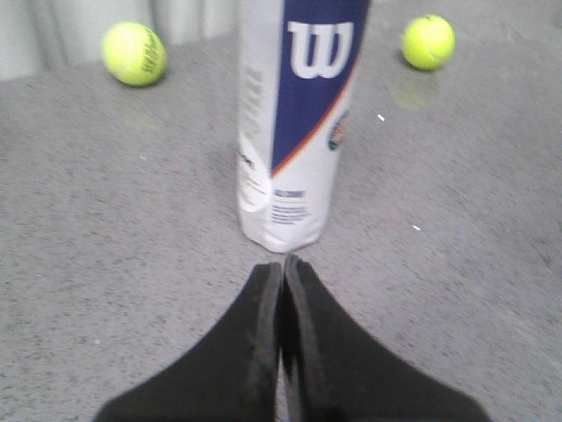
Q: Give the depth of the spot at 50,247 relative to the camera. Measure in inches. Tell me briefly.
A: Its depth is about 13.0 inches.
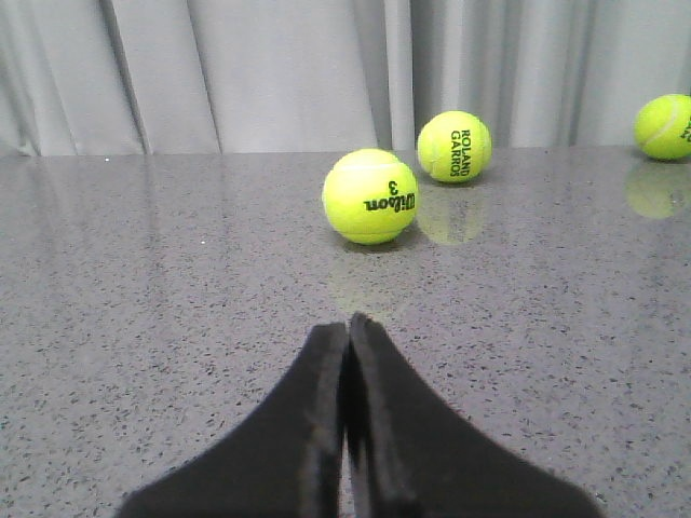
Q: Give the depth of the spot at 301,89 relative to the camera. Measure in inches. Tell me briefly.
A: Its depth is about 24.5 inches.
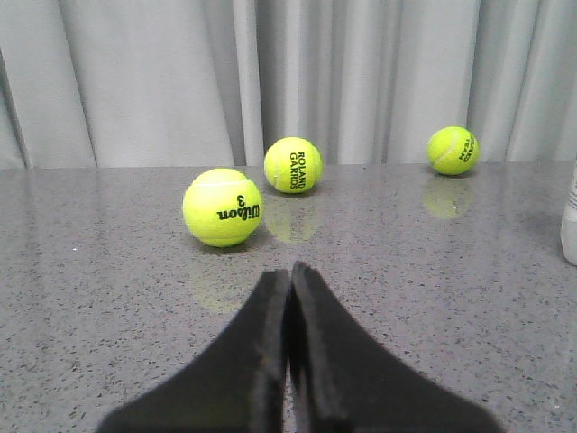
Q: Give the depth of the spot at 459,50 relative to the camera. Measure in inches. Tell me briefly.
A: Its depth is about 24.6 inches.
